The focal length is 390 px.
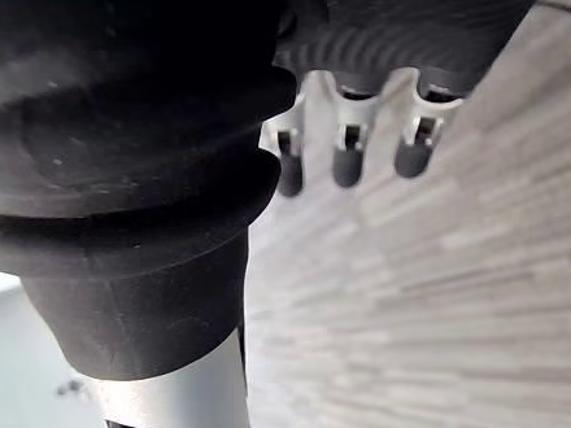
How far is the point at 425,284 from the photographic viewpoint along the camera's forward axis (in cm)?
97.6

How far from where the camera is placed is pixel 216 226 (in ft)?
0.247

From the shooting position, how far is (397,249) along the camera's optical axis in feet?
3.328

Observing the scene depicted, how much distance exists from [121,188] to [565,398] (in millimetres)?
985

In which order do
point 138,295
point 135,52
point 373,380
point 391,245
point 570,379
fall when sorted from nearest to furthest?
point 135,52 → point 138,295 → point 570,379 → point 391,245 → point 373,380

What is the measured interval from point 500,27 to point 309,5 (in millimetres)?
72

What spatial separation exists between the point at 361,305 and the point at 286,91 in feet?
4.002

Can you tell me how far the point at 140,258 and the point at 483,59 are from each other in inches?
5.12

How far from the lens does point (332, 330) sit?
4.702 ft

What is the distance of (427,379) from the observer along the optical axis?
1086 millimetres

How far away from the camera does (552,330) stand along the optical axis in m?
0.730

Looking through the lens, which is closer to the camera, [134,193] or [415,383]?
[134,193]

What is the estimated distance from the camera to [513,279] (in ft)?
2.515

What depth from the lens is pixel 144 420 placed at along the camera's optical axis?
93mm

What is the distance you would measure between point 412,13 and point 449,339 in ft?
3.331

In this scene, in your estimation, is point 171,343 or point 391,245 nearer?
point 171,343

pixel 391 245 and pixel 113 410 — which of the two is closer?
pixel 113 410

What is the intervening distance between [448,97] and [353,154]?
0.058 metres

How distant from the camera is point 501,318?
0.818 metres

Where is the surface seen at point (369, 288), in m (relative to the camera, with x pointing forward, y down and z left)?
(1.169, 0.226, -0.253)

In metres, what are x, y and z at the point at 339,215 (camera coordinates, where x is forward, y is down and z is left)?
(1.177, 0.007, -0.164)

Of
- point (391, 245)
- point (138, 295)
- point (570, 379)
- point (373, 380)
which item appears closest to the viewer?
point (138, 295)

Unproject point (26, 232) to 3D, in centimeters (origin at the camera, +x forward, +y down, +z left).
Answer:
(6.8, 0.3, 4.3)
